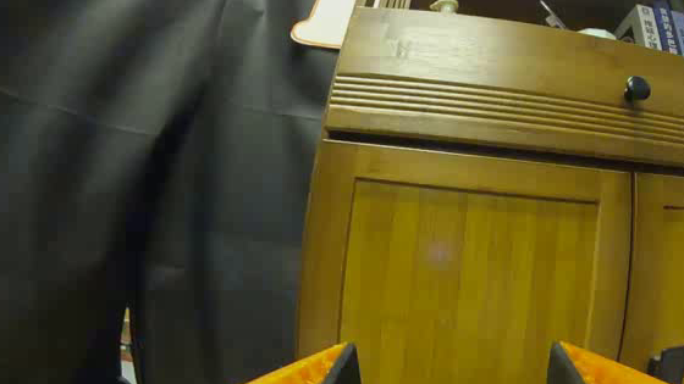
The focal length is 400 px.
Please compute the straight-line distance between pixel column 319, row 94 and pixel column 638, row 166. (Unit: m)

roughly 0.608 m

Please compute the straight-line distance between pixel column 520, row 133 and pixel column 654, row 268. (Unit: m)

roughly 0.178 m

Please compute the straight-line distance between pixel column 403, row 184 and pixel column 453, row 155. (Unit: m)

roughly 0.045 m

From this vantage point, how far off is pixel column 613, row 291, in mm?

roughly 247 mm

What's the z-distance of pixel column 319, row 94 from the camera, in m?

roughly 0.753 m

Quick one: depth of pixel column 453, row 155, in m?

roughly 0.280 m

